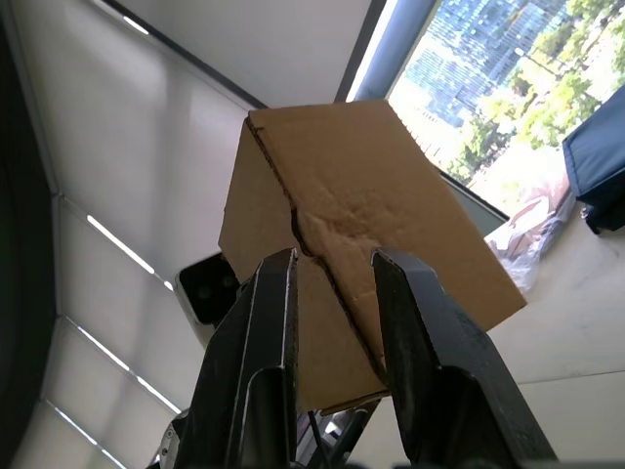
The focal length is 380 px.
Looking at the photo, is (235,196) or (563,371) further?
(563,371)

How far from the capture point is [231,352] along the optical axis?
2.50 inches

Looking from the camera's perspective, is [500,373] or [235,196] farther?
[235,196]

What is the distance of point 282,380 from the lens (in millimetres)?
60

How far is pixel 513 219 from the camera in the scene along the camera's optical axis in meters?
0.629

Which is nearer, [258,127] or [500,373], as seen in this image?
[500,373]

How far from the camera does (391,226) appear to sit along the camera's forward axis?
0.424 feet

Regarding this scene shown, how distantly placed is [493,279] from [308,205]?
0.230 feet

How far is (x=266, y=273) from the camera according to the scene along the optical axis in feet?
0.270

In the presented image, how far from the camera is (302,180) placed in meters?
0.121

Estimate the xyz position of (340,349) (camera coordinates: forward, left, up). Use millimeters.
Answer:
(113, -8, -34)

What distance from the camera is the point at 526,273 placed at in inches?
19.73

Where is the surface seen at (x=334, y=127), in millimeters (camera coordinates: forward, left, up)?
(140, -7, 39)

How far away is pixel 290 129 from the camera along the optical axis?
0.131 m

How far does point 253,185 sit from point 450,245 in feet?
0.238

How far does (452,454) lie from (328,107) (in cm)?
11.8

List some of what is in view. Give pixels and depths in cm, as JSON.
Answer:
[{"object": "box", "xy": [360, 194], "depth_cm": 12.9}]

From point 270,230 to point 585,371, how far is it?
34.8cm
